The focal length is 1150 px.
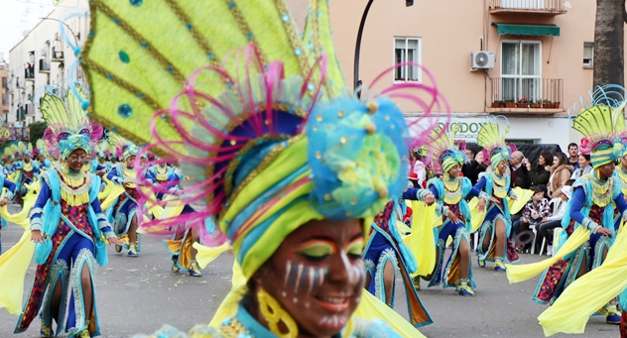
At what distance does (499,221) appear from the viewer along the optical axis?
673 inches

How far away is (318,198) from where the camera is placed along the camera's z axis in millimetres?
2054

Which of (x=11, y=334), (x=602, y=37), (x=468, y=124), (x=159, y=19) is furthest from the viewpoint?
(x=468, y=124)

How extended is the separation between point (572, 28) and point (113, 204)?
1913 cm

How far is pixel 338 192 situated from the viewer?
2.01m

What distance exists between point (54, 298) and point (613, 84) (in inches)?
389

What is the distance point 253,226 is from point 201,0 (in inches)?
18.6

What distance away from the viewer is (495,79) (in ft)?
113

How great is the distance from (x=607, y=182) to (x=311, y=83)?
9.90 metres

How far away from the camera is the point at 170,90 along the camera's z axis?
7.48 feet

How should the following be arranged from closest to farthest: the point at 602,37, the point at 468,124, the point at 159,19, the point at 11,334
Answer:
the point at 159,19 → the point at 11,334 → the point at 602,37 → the point at 468,124

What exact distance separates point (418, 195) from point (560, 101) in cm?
2347

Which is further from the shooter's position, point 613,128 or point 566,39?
point 566,39

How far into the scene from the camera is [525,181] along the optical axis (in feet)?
68.0

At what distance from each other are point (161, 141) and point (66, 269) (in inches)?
315

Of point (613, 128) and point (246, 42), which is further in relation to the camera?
point (613, 128)

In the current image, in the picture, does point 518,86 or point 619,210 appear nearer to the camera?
point 619,210

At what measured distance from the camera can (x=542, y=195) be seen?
20.3 metres

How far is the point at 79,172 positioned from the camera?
33.4ft

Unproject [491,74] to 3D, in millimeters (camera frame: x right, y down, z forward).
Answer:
(5225, -2764, 34389)

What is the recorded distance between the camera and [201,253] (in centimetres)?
1246

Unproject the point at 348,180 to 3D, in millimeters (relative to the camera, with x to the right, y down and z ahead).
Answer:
(61, 21, 2005)

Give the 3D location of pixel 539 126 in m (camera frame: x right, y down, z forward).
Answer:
(6.70, -1.26, 34.82)
